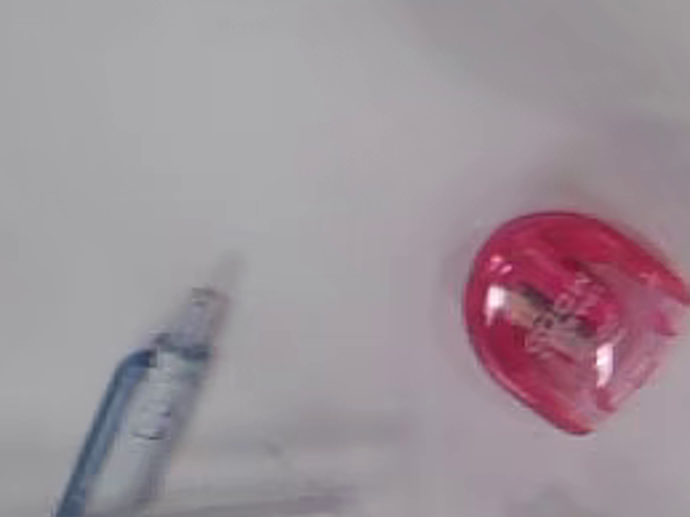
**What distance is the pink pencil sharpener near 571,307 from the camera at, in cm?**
Estimated at 24.4 cm.

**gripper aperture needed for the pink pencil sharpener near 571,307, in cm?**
Approximately 4.0 cm.

